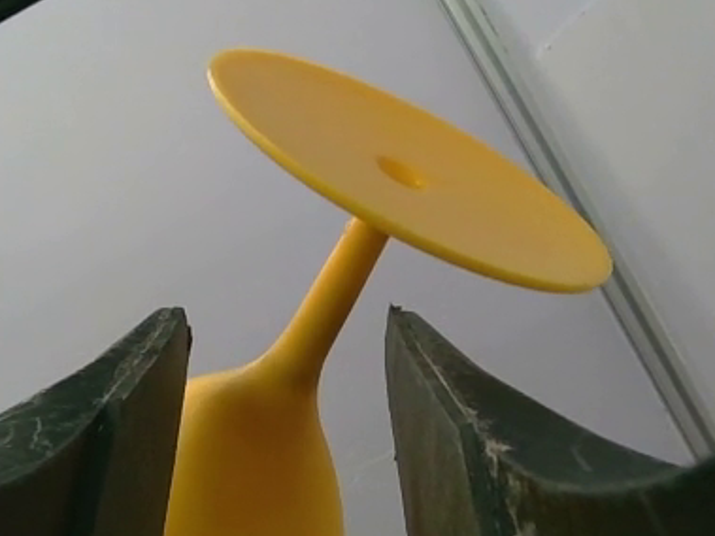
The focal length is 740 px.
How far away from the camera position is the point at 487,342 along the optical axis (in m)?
0.816

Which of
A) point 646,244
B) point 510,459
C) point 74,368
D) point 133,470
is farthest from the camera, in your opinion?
point 74,368

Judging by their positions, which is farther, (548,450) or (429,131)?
(429,131)

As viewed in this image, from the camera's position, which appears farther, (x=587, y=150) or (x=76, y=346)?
(x=76, y=346)

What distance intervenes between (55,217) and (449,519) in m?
0.783

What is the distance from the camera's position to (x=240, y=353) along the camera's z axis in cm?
78.6

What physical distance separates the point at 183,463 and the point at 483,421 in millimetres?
72

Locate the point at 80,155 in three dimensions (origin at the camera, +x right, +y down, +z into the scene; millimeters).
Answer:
(-305, -123, 789)

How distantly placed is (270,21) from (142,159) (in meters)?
0.207

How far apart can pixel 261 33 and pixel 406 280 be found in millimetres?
314

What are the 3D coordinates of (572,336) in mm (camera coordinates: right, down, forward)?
(228, 73, 816)

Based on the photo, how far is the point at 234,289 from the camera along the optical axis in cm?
78.8

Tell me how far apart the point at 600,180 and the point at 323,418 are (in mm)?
378

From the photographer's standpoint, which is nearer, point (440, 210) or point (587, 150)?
point (440, 210)

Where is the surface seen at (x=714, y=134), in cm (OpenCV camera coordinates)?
(24.2, -9.1, 52.0)

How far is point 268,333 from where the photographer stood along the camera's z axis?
787 millimetres

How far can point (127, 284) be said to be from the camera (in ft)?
2.580

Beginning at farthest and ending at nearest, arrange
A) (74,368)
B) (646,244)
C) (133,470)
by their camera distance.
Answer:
(74,368) → (646,244) → (133,470)

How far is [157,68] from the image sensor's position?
0.793m

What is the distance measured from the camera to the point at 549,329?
2.676ft

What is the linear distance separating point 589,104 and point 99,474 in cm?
65.6

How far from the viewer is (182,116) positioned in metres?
0.792

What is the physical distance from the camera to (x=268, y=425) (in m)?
0.143
